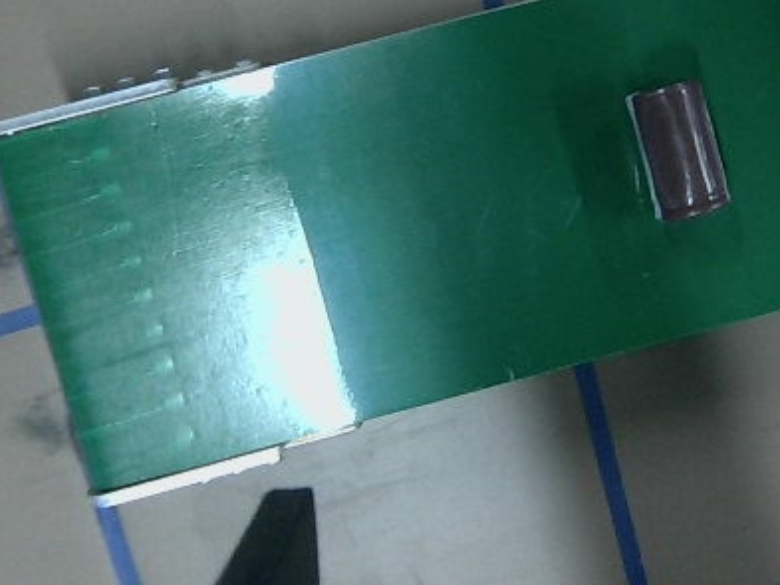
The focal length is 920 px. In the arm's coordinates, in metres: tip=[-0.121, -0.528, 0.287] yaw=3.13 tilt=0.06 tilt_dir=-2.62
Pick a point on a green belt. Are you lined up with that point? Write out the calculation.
Green belt: at (310, 246)
Spot straight below the gripper: (519, 275)
Offset right in the image ~ -0.086 m
Offset up in the image ~ 0.013 m
Image right, in the arm's axes = (cos(yaw), sin(yaw)) = (cos(3.13), sin(3.13)) = (-1.000, 0.012)
Image up, in the arm's axes = (-sin(yaw), cos(yaw)) = (-0.012, -1.000)
Move = offset right * image right + offset up * image up = -0.086 * (-1.000, 0.012) + 0.013 * (-0.012, -1.000) = (0.086, -0.014) m
New position = tip + move = (-0.121, -0.528) + (0.086, -0.014) = (-0.035, -0.542) m
Length of the move = sqrt(0.086**2 + (-0.014)**2) = 0.087 m
Lined up (within 0.02 m)? 0.087 >= 0.02, so no
